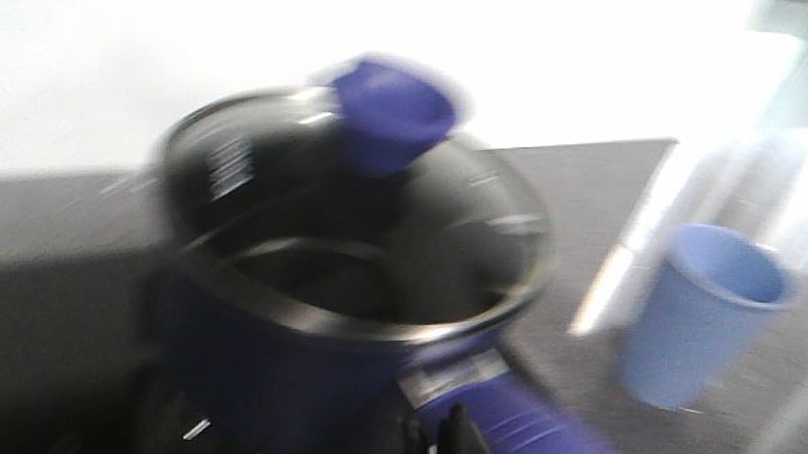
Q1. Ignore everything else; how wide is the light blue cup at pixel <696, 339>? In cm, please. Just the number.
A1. 6.7

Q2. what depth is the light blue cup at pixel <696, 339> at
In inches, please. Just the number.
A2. 16.8

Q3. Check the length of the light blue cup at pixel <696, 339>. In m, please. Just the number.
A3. 0.126

